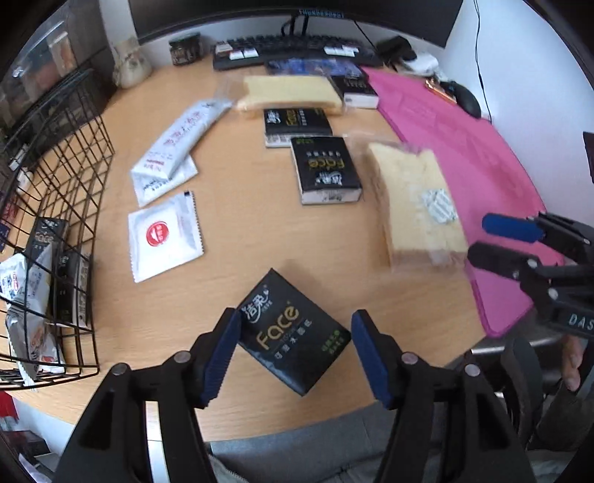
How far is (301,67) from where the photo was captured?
257 millimetres

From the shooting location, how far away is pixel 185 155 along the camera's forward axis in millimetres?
182

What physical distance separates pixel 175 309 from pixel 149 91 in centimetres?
36.8

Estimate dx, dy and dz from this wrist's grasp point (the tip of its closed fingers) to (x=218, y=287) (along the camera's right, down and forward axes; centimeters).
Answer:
(-5.1, -1.1, 1.7)

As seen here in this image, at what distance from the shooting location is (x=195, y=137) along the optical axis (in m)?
0.189

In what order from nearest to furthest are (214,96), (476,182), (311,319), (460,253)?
(311,319) → (460,253) → (476,182) → (214,96)

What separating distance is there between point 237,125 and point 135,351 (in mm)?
230

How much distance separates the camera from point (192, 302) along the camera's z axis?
0.142 meters

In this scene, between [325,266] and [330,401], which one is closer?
[330,401]

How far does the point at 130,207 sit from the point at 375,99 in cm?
29.8

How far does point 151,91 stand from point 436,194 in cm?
43.3

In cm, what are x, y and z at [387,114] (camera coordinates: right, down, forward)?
(11.9, -17.6, 23.5)

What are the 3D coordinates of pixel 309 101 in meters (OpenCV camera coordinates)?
(0.016, -0.161, 0.204)

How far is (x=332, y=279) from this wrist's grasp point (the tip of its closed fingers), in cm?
3.9

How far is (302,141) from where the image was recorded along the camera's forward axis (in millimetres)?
177

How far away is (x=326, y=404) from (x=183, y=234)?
0.156 metres

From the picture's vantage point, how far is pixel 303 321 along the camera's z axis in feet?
0.397

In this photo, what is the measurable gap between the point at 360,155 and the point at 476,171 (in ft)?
0.578

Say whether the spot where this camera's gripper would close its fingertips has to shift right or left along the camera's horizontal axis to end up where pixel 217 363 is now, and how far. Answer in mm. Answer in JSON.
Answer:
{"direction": "left", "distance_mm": 30}

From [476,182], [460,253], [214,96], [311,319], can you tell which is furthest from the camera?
[214,96]

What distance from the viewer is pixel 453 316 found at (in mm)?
147

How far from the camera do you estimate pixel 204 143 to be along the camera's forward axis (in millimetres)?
198

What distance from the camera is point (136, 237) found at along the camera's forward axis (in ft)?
0.504

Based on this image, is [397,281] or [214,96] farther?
[214,96]

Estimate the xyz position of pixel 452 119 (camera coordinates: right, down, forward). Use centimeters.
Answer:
(26.2, -22.0, 26.1)

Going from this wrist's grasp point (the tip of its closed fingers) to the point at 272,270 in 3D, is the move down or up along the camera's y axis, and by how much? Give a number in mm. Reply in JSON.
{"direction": "up", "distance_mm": 24}

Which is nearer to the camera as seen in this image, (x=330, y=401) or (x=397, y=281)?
(x=330, y=401)
